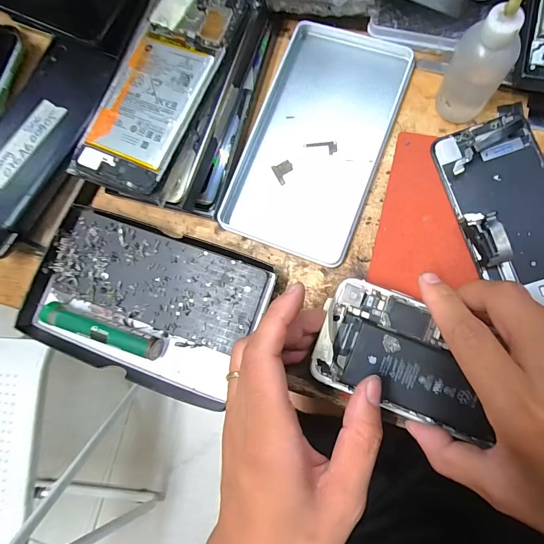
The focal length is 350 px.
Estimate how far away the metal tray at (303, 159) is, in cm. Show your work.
Endpoints: (359, 33), (280, 251)
Real span ~ 18.2 cm
Span in the image = sqrt((359 - 280)**2 + (251 - 33)**2) = 232 px
Depth = focal length * real span / span in the image = 350 * 18.2 / 232 = 27.5 cm
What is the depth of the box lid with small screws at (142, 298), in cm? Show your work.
Endpoints: (45, 253), (248, 335)
Real span ~ 16.3 cm
Span in the image = sqrt((248 - 45)**2 + (335 - 253)**2) = 219 px
Depth = focal length * real span / span in the image = 350 * 16.3 / 219 = 26.1 cm
